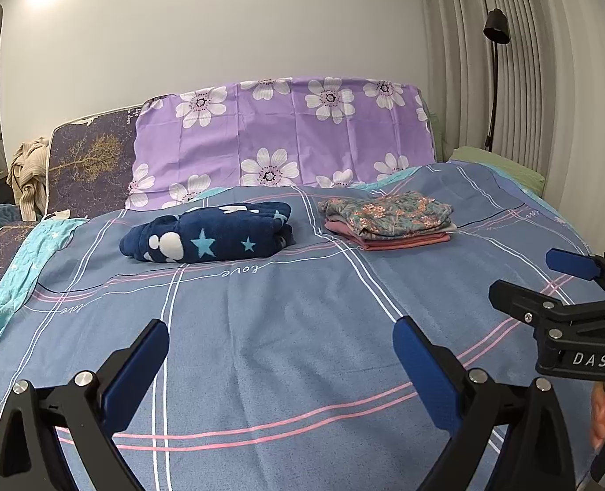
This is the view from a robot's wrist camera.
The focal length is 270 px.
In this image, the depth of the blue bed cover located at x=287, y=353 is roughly 29.5 centimeters.
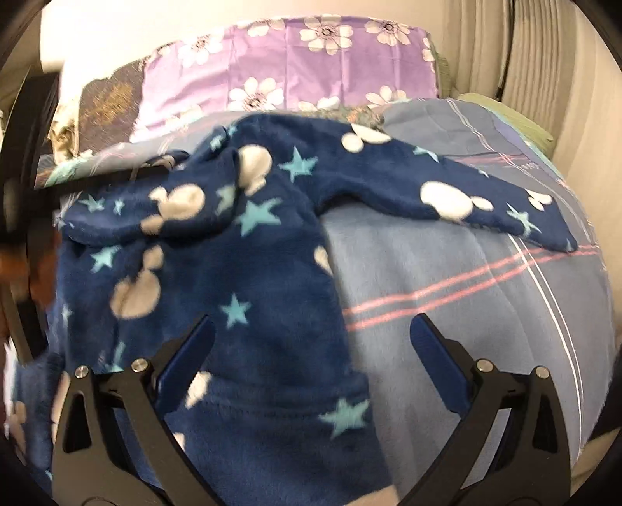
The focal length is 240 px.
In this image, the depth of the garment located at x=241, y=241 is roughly 19.9 centimeters.
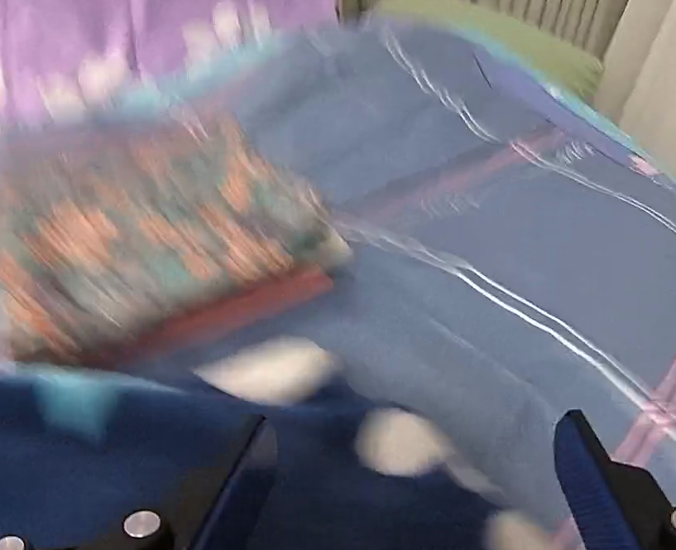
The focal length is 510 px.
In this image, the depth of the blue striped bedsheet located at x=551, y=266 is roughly 40.0 centimeters.
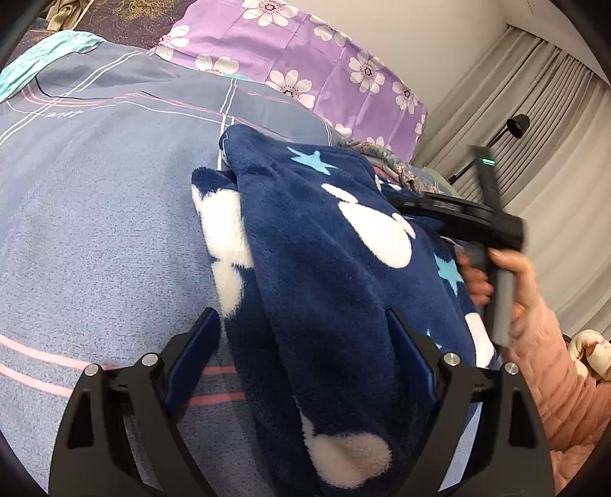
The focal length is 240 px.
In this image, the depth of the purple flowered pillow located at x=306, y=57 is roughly 77.6 centimeters.
